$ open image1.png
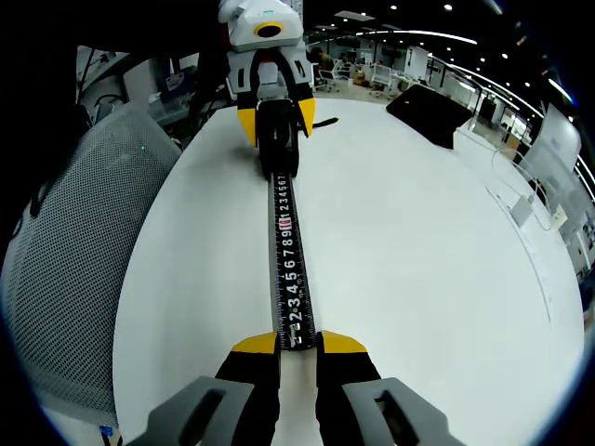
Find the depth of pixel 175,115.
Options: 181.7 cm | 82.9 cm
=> 82.9 cm
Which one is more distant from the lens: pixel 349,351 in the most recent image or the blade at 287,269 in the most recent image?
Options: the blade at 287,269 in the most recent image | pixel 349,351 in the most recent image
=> the blade at 287,269 in the most recent image
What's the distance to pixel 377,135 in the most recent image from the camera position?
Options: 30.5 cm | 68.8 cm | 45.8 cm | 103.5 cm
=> 30.5 cm
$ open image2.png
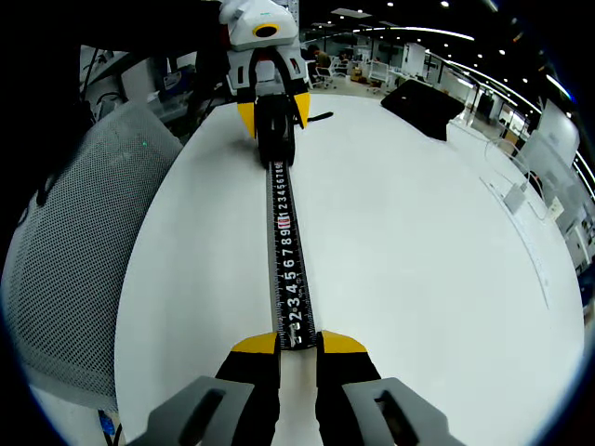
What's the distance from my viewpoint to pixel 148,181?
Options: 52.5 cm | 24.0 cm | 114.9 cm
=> 24.0 cm
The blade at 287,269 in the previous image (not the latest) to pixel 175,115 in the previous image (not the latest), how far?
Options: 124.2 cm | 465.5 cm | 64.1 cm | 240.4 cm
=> 124.2 cm
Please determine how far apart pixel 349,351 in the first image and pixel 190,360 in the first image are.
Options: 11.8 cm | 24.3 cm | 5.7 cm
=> 11.8 cm
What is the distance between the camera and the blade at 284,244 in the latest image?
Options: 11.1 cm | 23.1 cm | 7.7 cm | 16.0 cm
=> 16.0 cm
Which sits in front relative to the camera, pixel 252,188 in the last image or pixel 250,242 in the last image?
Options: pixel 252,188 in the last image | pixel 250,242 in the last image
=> pixel 250,242 in the last image
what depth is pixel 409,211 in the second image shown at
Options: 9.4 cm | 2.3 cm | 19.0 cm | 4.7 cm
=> 19.0 cm
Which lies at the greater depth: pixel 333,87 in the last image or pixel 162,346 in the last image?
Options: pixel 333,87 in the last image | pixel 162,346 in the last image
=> pixel 333,87 in the last image
